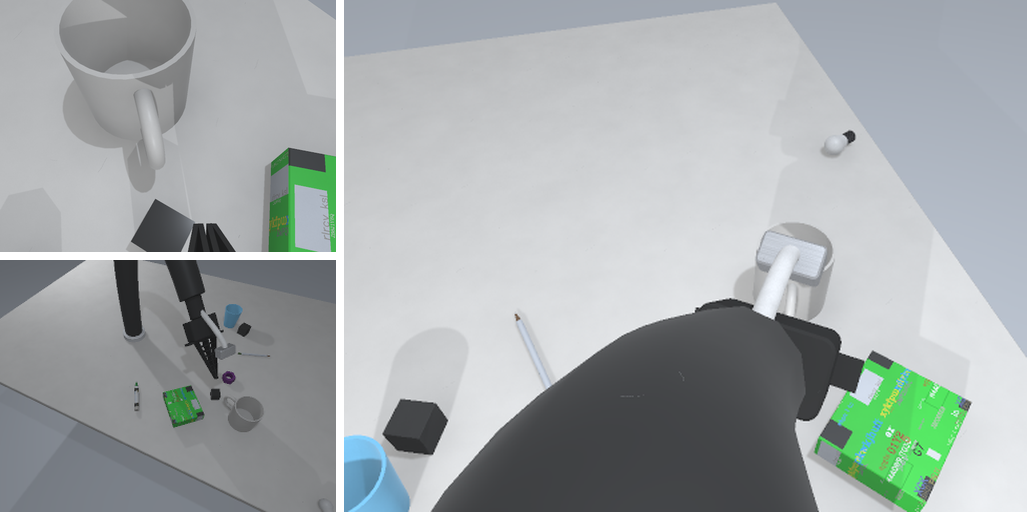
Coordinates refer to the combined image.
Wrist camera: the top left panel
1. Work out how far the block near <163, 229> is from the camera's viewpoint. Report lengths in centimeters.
Approx. 14.5 centimeters
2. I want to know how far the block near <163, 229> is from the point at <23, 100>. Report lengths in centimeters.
Approx. 15.6 centimeters
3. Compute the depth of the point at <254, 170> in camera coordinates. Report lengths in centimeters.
Approx. 18.8 centimeters
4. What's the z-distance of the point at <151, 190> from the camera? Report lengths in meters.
Approx. 0.181 meters
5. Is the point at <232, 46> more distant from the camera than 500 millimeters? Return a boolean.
False
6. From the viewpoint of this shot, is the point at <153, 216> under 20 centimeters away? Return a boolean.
True
